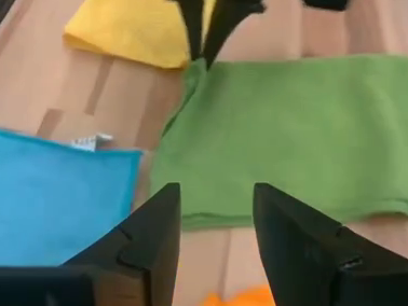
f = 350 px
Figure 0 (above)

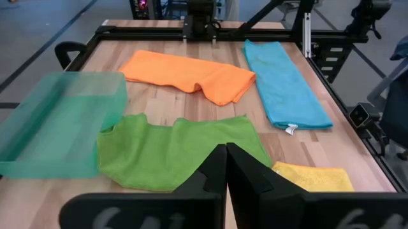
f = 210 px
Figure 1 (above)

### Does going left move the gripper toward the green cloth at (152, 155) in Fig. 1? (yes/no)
yes

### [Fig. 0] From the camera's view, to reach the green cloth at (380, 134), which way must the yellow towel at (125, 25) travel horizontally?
right

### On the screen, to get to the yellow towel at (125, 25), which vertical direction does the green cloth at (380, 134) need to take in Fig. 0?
up

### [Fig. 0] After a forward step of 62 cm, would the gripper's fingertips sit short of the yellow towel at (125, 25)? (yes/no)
no

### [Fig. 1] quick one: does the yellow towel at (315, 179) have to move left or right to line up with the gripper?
left

